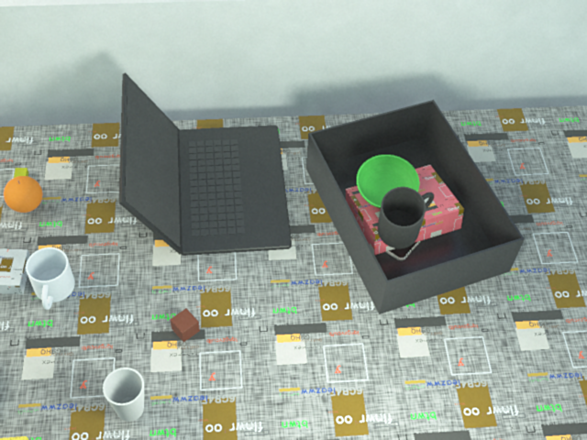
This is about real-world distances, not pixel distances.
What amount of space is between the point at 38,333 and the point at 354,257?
644mm

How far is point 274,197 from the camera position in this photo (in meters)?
1.840

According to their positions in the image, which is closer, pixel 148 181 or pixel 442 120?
pixel 148 181

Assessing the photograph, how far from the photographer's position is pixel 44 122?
204.0 centimetres

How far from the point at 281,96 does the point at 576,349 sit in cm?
88.7

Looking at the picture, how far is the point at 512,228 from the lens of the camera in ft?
5.555

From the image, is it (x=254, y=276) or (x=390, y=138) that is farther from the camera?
(x=390, y=138)

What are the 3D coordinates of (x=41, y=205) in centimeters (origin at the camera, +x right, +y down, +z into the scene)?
(-54.2, -3.1, 181.9)

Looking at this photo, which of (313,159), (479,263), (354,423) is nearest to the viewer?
(354,423)

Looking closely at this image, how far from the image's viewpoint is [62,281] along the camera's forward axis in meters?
1.646

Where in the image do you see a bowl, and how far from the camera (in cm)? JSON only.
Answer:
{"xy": [384, 177], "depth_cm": 178.9}

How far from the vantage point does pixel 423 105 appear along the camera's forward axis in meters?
1.877

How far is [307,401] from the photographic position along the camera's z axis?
1.577 m

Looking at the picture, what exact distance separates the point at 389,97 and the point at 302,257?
52.9 centimetres

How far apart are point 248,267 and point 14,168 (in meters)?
0.582

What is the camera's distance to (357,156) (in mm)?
1929

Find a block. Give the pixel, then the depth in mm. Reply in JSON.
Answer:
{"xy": [184, 324], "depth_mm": 1618}

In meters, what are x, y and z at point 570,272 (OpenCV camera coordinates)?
(0.578, 0.110, 1.767)

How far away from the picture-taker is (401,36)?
190.9cm
